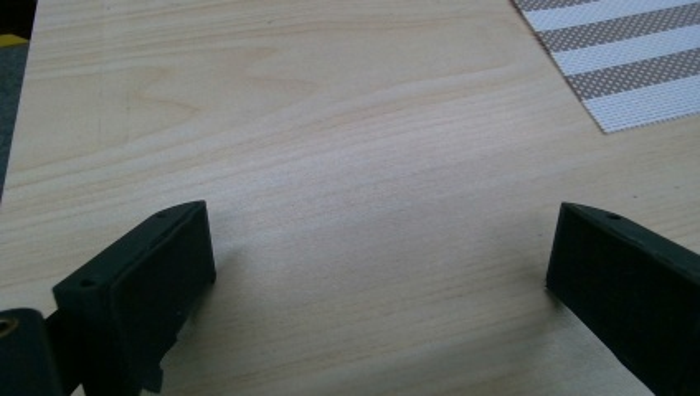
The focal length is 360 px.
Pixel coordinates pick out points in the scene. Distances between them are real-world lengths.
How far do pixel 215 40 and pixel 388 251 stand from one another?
104mm

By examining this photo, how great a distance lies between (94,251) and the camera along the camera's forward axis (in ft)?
0.328

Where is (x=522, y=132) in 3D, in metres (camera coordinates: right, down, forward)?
(0.057, -0.022, 0.118)

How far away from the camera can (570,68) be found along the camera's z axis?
0.130 metres

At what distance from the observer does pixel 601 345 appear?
8.9cm

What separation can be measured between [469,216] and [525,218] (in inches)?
0.64

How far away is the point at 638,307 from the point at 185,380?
9.7cm

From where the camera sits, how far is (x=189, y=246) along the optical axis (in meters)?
0.076

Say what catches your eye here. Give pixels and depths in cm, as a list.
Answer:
- striped mat (628, 56): 13.2 cm

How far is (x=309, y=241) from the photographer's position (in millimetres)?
101

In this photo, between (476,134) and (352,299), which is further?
(476,134)

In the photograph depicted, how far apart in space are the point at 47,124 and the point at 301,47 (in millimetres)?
91

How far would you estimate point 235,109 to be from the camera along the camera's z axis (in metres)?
0.122

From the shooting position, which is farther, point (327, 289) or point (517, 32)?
point (517, 32)

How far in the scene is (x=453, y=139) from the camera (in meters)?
0.116

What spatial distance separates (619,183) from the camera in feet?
0.358

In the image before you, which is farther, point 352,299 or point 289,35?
point 289,35

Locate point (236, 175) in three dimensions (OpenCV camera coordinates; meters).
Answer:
(-0.035, -0.007, 0.111)
